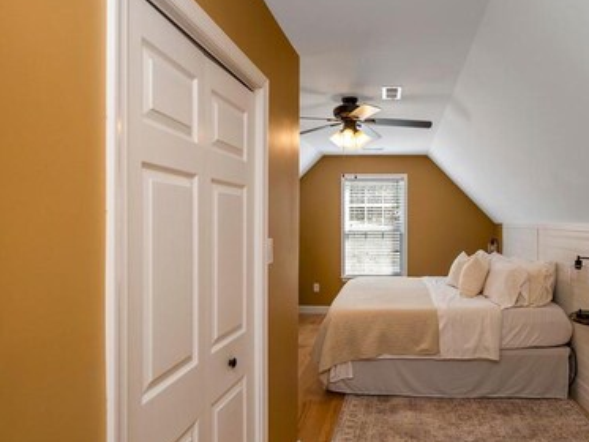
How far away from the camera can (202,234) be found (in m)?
1.41

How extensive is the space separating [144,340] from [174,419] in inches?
11.4

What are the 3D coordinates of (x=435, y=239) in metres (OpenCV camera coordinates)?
(2.28, 0.30, 6.04)

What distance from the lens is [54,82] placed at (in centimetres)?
85

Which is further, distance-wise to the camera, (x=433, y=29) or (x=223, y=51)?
(x=433, y=29)

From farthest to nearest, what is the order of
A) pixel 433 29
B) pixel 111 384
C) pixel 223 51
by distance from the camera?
pixel 433 29, pixel 223 51, pixel 111 384

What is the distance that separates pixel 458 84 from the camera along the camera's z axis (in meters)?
2.98

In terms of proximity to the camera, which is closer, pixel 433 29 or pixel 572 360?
pixel 433 29

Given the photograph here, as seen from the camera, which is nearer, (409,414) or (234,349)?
(234,349)

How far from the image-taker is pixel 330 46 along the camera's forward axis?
2.49 meters

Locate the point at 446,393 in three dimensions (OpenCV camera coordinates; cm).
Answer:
(126, 144, 303)

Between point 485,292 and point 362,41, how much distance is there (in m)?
2.50

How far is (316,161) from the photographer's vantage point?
21.2 ft

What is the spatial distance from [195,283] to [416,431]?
6.85 feet

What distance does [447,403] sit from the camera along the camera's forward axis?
9.67 feet

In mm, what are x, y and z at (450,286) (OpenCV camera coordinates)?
(1724, 721, 4060)

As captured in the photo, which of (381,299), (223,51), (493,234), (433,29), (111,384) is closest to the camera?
(111,384)

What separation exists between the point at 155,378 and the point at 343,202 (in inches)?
214

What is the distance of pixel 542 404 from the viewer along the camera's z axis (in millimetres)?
2748

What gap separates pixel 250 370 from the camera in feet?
5.86

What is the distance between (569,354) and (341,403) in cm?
192

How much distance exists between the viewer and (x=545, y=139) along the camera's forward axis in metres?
2.46

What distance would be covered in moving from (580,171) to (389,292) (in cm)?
210
